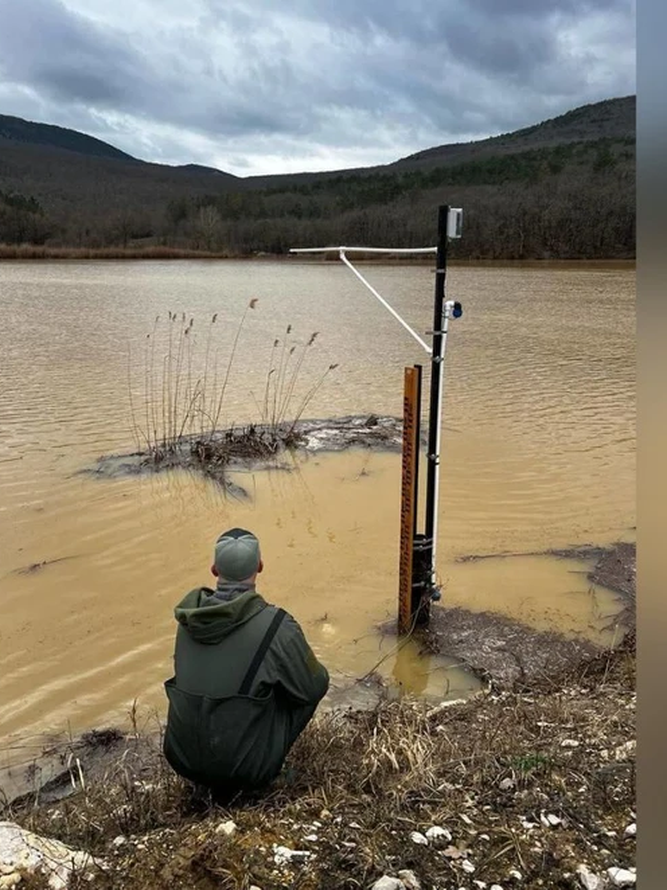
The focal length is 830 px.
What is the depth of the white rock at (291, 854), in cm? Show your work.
Endpoints: (271, 849), (309, 856)
Physical size ≈ 11.8 cm
Size in pixels = √((309 − 271)² + (856 − 849)²) = 39 px
Distance from the camera = focal length × physical size / size in pixels = 830 × 11.8 / 39 = 251.1 cm
